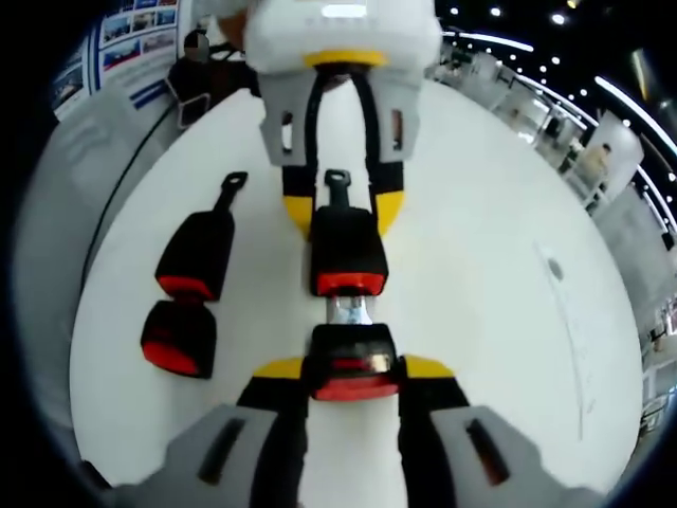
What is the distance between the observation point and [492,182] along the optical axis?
31.0 cm

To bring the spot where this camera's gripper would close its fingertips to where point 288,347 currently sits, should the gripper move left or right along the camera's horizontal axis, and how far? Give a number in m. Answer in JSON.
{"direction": "left", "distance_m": 0.042}

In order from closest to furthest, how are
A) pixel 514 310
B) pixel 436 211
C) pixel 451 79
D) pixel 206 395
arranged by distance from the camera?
pixel 206 395 < pixel 514 310 < pixel 436 211 < pixel 451 79

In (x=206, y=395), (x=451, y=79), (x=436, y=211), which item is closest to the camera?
(x=206, y=395)

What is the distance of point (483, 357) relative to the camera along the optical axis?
0.143m

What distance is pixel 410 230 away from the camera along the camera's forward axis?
20.9cm

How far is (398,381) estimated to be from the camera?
10.3 cm

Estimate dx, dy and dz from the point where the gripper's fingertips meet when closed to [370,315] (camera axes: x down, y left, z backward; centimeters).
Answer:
(-2.4, -1.2, -2.0)

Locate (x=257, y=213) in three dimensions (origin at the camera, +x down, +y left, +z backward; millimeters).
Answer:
(-43, 84, -195)

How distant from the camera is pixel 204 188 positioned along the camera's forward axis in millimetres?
208

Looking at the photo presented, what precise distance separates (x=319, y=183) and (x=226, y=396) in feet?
0.701

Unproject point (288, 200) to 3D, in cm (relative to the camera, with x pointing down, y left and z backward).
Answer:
(-4.1, 4.1, -14.8)

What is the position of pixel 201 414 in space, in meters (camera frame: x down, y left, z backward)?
(0.101, 0.095, -0.095)

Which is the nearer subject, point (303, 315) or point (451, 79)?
point (303, 315)

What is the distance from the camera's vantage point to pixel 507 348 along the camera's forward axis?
0.487ft

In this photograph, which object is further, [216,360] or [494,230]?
[494,230]

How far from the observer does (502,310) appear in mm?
170

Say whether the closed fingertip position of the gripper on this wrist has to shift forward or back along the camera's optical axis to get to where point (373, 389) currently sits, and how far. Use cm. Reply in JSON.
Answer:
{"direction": "back", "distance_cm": 2.0}

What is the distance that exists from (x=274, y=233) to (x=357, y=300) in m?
0.093

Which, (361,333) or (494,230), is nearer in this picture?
(361,333)

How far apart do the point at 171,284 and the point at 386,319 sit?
0.510 ft

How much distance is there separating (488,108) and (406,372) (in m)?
1.533

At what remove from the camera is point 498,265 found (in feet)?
0.663

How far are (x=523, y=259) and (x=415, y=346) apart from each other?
194 mm

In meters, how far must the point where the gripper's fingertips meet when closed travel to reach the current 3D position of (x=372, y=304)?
0.045

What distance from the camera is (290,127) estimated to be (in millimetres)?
308

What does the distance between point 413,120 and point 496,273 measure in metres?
0.173
